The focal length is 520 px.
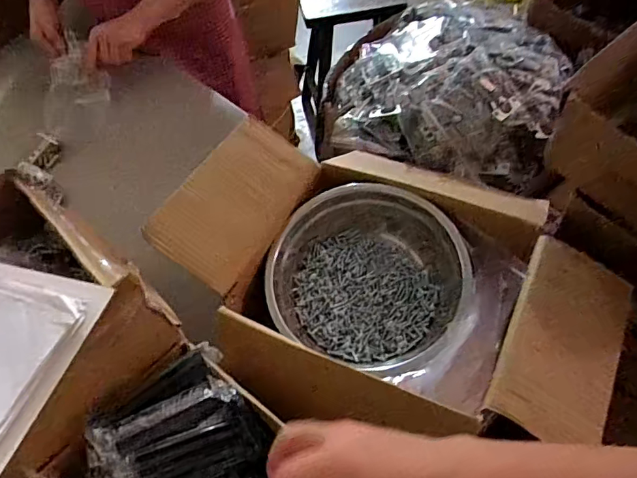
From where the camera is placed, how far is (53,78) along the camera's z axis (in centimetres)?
102.3

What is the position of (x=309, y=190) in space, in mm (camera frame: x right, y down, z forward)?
(-13, -67, 706)

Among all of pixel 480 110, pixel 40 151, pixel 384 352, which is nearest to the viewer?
pixel 384 352

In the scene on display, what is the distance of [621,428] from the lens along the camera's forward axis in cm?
68.3

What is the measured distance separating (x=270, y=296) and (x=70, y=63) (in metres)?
0.71

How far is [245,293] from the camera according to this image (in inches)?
25.31

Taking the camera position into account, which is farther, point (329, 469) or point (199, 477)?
point (199, 477)

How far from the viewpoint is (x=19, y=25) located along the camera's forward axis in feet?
3.86

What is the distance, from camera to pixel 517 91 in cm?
83.9

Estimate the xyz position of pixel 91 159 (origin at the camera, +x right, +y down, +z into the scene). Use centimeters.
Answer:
(-43.4, -15.2, 98.6)

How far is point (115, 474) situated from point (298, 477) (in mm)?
219

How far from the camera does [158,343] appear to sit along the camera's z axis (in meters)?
0.54

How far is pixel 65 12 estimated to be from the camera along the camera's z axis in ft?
3.42

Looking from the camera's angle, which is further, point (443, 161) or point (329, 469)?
point (443, 161)

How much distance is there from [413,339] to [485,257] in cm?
13.5

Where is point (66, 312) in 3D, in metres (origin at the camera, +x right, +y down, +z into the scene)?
(-0.219, 0.064, 0.448)

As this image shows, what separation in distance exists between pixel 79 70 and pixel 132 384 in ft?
2.49

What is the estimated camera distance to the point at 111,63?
3.367 ft

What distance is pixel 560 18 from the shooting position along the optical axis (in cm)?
104.8

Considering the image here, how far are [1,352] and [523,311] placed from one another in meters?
0.50

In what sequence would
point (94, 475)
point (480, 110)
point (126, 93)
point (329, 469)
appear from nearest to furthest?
point (329, 469) < point (94, 475) < point (480, 110) < point (126, 93)

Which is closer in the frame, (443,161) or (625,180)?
(625,180)

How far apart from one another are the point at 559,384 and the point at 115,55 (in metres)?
0.96
